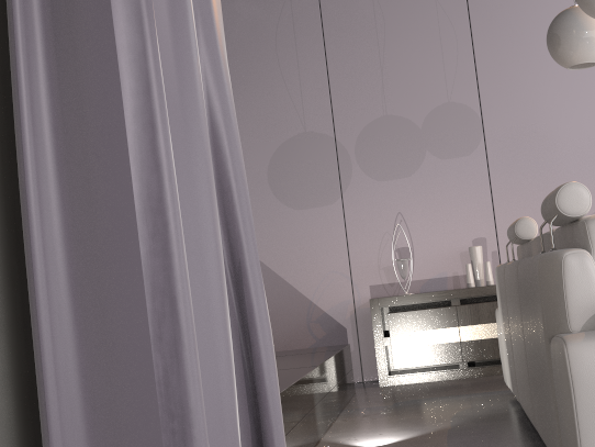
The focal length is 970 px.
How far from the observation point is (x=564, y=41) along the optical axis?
14.9 feet

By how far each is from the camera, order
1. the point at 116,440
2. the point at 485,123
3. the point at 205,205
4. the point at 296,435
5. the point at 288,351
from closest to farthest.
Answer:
the point at 116,440 → the point at 205,205 → the point at 296,435 → the point at 288,351 → the point at 485,123

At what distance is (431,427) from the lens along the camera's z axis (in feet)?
13.7

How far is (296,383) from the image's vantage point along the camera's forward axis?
3748mm

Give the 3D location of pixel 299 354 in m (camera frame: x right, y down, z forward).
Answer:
(0.01, 0.74, 5.47)

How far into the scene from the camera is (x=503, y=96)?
6507 mm

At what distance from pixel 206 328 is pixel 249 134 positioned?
5774mm

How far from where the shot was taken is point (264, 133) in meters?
6.73

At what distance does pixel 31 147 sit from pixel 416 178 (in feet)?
19.0

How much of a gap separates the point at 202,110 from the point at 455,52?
225 inches

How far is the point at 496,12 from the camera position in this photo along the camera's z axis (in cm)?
655

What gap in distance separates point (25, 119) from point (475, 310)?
5.38m

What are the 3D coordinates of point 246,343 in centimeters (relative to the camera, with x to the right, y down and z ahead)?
(-8, 18, 145)

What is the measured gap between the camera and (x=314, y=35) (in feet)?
22.0

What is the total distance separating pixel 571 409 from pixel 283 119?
464cm

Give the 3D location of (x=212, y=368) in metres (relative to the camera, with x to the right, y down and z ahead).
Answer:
(-0.09, 0.15, 1.02)

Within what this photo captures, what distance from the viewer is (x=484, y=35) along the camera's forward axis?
6.55 meters

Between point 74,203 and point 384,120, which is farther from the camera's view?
point 384,120

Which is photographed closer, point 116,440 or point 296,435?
point 116,440

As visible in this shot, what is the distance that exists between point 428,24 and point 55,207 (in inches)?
236

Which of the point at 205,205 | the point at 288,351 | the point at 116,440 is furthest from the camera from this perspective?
the point at 288,351

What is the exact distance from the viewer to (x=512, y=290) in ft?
12.0
